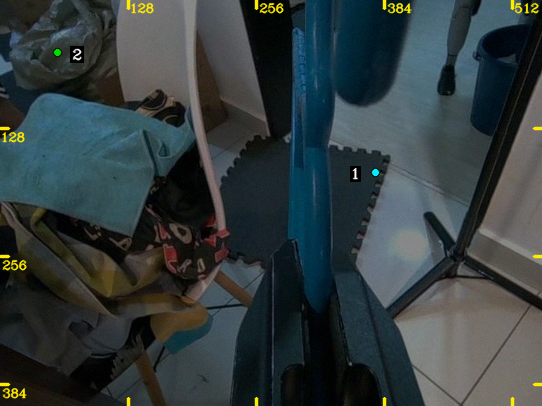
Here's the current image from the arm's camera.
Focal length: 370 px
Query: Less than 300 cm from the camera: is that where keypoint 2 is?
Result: Yes.
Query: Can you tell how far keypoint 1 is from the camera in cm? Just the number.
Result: 121.0
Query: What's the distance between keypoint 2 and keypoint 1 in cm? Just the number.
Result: 134.6
